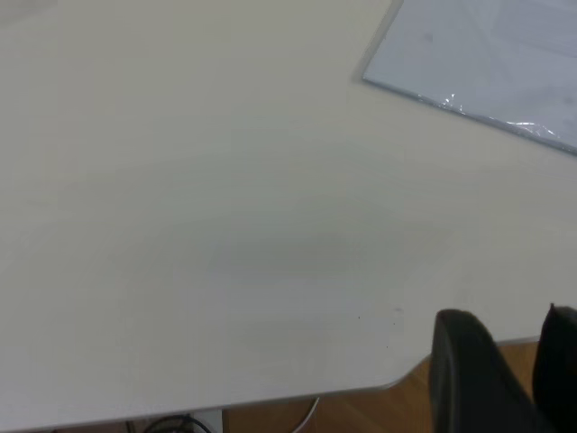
What's the depth of the spot at x=556, y=201 in this frame?
497 mm
So how far away from us is the spot at x=295, y=244 in this picture?
484 mm
How far is the spot at x=455, y=225 from me, looking through this camera?
488 mm
Estimate depth: the spot at x=389, y=68.
558 mm
How far off is the spot at x=466, y=224 from whoever took this picture?
489 mm
distance from the spot at x=378, y=186 to the spot at x=455, y=225?
77 mm
Give the 3D distance separating the spot at x=466, y=224 and the spot at x=395, y=299.
96 mm
Estimate the real-world distance between the spot at x=556, y=201 and the spot at x=295, y=244.
236 mm
